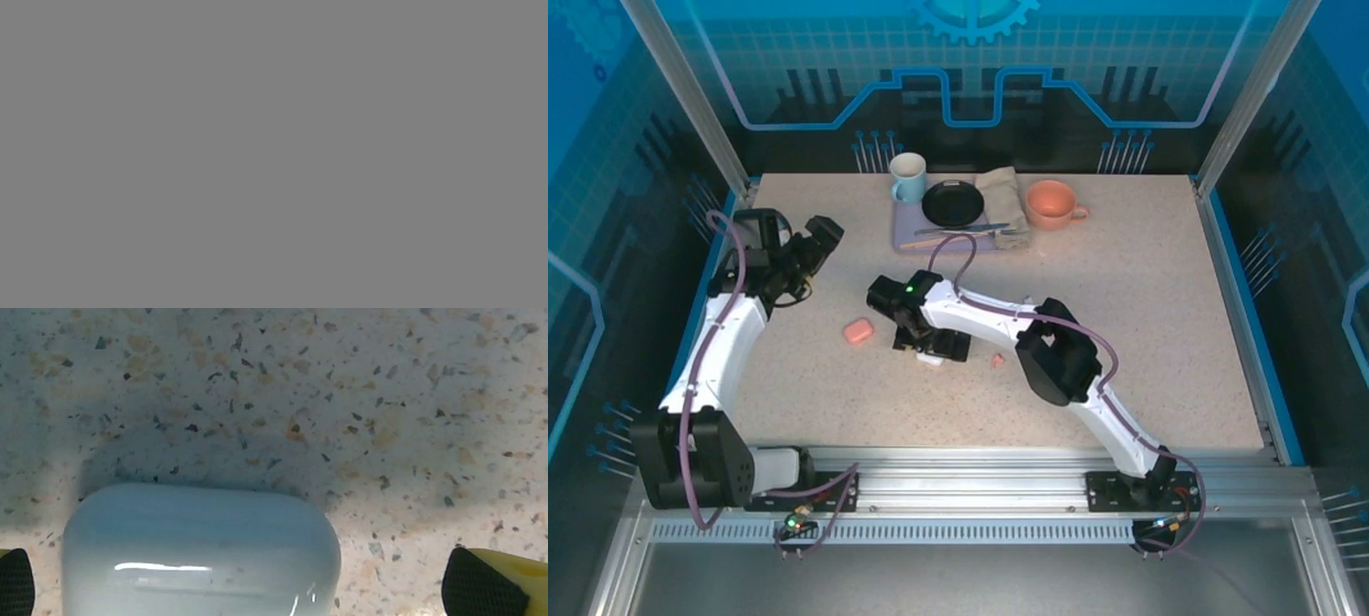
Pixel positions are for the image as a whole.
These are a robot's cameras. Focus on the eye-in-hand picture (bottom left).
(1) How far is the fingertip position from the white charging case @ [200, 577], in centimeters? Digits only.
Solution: 0.8
